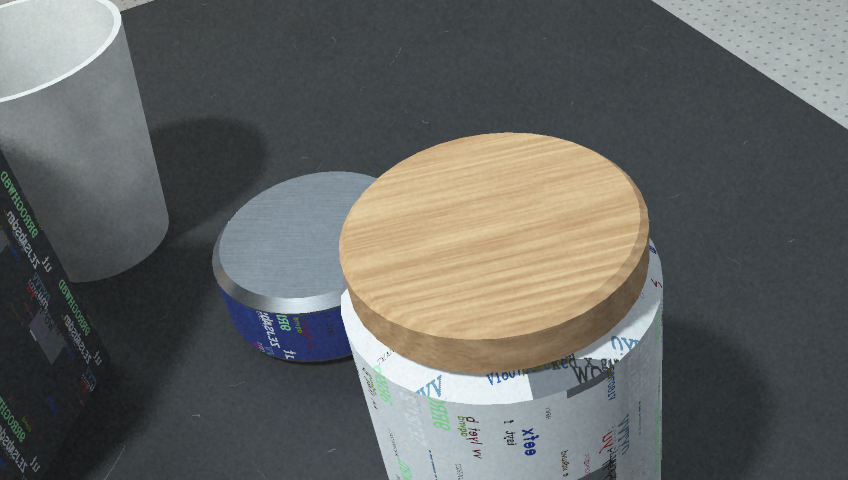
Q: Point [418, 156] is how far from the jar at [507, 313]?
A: about 6.5 centimetres
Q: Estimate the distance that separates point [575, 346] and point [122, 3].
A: about 289.9 centimetres
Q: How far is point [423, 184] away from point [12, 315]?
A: about 17.7 centimetres
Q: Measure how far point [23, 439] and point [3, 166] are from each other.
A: about 9.8 centimetres
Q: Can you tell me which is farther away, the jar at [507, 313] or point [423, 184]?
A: point [423, 184]
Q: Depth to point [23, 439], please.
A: about 35.8 centimetres
